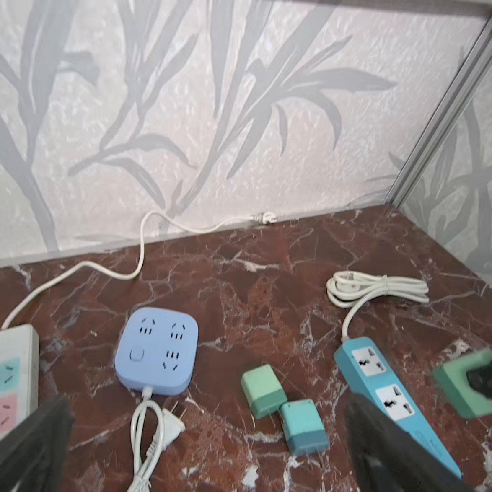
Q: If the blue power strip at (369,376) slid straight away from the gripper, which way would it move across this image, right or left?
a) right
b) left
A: a)
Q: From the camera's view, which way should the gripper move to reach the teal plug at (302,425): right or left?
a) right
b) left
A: a)
